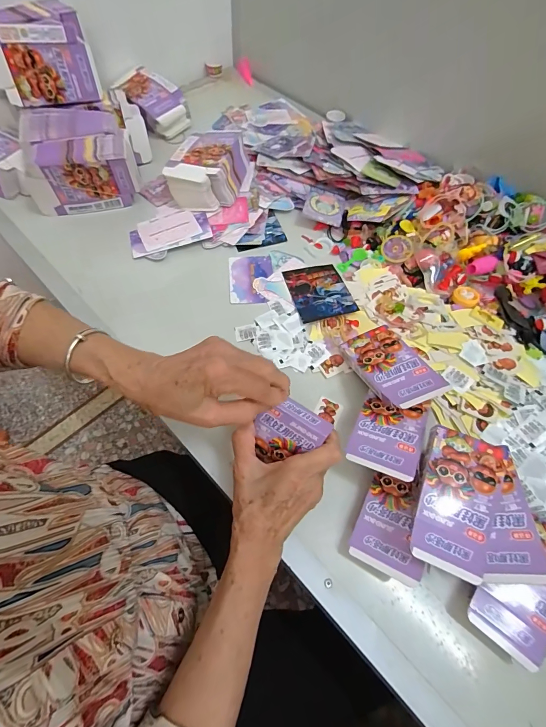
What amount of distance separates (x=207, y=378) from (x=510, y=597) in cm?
32.9

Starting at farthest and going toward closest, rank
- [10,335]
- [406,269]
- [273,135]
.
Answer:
[273,135]
[406,269]
[10,335]

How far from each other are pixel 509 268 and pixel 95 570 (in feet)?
2.007

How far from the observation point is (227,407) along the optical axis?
0.287m

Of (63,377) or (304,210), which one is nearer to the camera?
(304,210)

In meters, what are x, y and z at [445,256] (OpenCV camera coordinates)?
(0.243, -0.150, 0.495)

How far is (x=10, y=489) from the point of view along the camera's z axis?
0.691 ft

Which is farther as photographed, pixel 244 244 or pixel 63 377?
pixel 63 377

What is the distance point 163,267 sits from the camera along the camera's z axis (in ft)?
1.632

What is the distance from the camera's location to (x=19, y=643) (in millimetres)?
187

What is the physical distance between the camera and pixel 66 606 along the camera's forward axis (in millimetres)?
215

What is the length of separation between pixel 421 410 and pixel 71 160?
551 mm

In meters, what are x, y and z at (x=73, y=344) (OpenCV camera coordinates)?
(-0.171, -0.016, 0.289)

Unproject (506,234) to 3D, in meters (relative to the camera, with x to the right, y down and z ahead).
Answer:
(0.363, -0.200, 0.551)

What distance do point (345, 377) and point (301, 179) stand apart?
1.199 ft

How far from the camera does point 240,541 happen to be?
0.293 m

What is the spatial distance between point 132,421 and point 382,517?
879mm

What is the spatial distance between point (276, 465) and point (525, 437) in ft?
0.933

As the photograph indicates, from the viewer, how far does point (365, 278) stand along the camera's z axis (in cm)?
49.8

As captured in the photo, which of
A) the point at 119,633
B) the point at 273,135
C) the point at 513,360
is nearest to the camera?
the point at 119,633

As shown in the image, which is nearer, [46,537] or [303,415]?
[46,537]

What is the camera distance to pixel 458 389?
406 mm

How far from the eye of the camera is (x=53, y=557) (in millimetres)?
219
